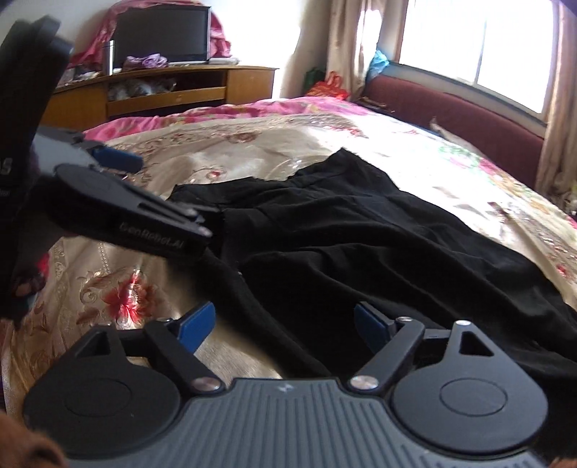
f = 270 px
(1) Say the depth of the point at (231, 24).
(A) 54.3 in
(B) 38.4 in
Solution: A
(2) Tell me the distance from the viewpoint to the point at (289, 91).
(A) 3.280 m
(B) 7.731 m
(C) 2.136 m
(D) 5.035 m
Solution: C
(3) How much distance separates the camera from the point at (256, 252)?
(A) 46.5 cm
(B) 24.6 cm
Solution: B
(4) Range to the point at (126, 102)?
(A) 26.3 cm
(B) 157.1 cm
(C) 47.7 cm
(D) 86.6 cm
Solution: D
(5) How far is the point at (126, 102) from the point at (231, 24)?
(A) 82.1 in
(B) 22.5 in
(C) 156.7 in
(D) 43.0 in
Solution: D
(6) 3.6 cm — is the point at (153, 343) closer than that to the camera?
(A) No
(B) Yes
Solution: A
